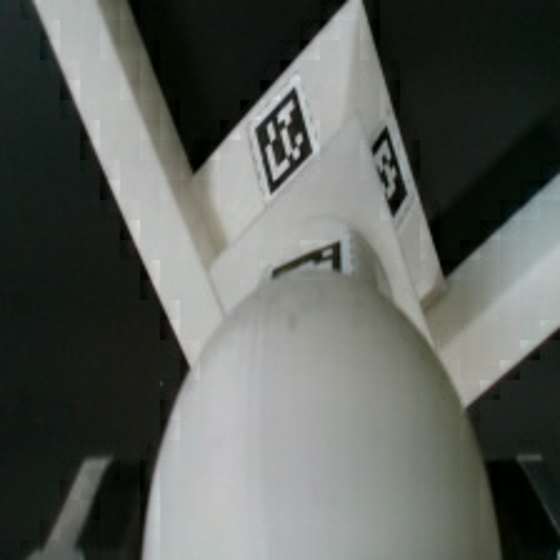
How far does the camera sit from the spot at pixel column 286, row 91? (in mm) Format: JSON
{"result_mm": 168}
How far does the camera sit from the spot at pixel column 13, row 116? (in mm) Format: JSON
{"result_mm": 177}
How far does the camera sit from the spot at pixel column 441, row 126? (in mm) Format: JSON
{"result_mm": 178}
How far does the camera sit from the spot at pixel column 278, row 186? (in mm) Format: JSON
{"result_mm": 167}
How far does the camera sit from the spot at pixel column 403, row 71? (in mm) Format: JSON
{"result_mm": 174}
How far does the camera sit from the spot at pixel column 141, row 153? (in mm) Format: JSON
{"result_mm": 154}
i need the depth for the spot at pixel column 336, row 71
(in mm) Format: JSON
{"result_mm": 164}
